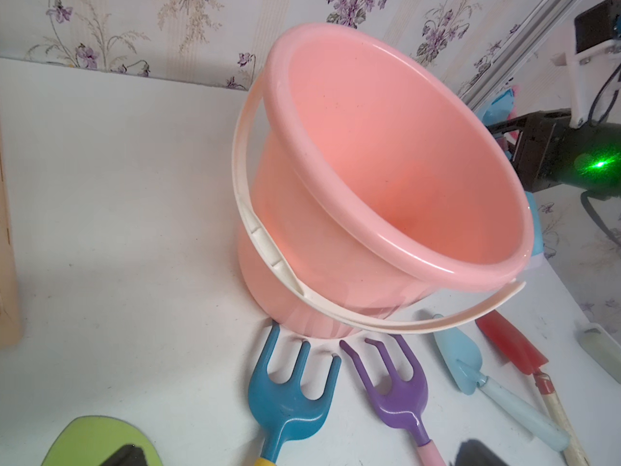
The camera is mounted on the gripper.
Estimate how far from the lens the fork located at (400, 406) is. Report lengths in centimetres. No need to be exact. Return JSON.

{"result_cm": 31}

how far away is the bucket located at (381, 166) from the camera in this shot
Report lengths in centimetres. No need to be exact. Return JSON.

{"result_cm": 33}

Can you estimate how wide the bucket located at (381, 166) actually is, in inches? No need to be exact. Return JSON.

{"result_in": 9}

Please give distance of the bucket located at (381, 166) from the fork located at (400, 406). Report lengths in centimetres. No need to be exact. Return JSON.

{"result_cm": 23}

